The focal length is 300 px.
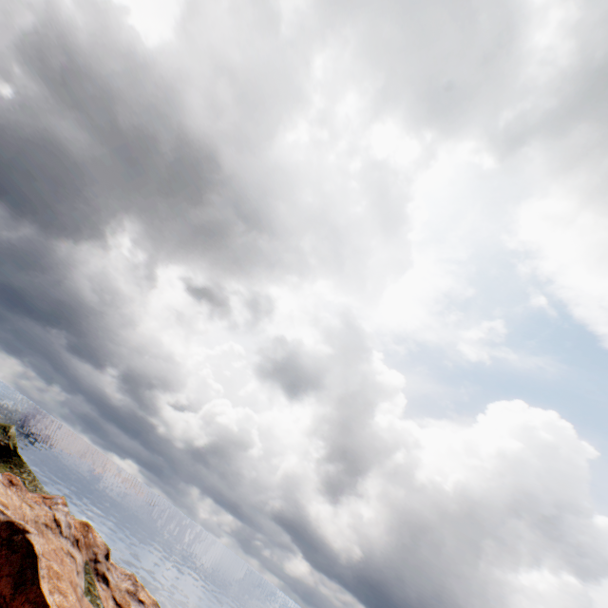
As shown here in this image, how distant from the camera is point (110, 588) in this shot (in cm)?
3734

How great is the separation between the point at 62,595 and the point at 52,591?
112 cm

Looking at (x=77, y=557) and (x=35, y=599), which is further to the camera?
(x=77, y=557)

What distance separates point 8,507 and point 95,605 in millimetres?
16655

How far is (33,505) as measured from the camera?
104 feet

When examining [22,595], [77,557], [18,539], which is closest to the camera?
[22,595]

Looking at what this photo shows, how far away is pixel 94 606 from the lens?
33.1m

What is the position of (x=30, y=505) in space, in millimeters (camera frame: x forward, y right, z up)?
(31203, -28034, -20721)

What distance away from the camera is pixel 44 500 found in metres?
34.0

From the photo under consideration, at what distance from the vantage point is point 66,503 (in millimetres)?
36250

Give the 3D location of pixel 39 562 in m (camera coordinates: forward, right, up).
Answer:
(23.89, -20.79, -20.34)

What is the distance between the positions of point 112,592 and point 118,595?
1013mm

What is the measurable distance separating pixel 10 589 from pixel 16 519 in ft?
16.0

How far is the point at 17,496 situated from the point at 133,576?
21461 mm

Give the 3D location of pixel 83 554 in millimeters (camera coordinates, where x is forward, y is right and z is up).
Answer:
(35625, -25884, -29335)

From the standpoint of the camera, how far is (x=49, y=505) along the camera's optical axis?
111 ft

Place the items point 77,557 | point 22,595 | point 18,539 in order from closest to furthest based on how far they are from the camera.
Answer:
point 22,595
point 18,539
point 77,557

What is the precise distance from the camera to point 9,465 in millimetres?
39531

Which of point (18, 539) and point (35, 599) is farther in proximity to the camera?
point (18, 539)

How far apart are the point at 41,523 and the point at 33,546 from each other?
8655 mm

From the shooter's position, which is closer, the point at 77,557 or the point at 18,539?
the point at 18,539

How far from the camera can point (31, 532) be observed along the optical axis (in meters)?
24.8

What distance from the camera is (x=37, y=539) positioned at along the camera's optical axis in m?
24.8
